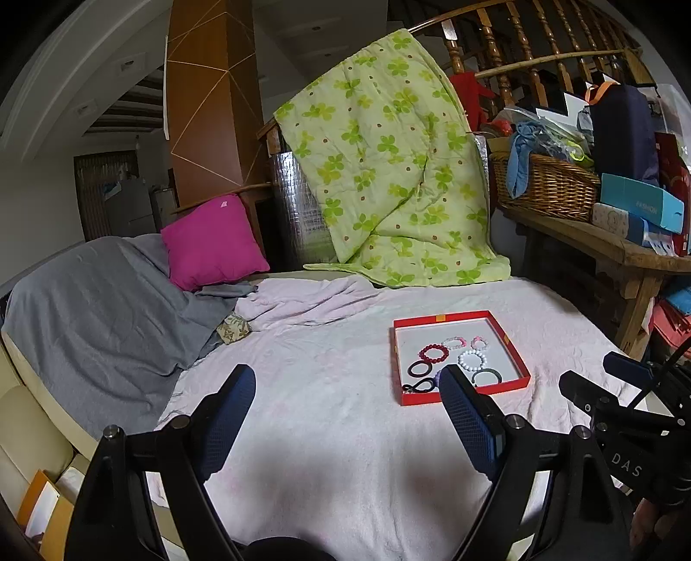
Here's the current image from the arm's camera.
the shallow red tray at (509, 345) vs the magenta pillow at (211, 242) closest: The shallow red tray.
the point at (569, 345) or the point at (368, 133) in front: The point at (569, 345).
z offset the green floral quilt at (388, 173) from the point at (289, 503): 70.4 cm.
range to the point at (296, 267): 131.2 cm.
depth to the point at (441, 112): 88.2 cm.
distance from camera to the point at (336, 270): 98.3 cm.
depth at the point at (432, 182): 103.1 cm.
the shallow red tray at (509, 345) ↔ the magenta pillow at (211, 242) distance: 99.7 cm.
